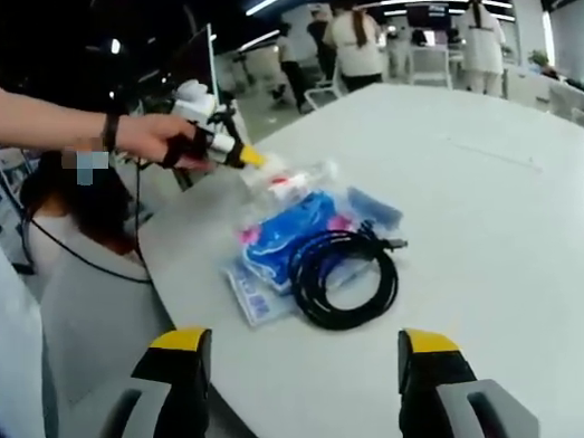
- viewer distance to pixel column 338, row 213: 30.3 cm
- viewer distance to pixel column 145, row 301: 30.4 cm
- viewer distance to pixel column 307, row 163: 48.0 cm
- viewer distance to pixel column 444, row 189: 30.4 cm
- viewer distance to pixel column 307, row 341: 20.4 cm
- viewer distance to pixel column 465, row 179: 30.7 cm
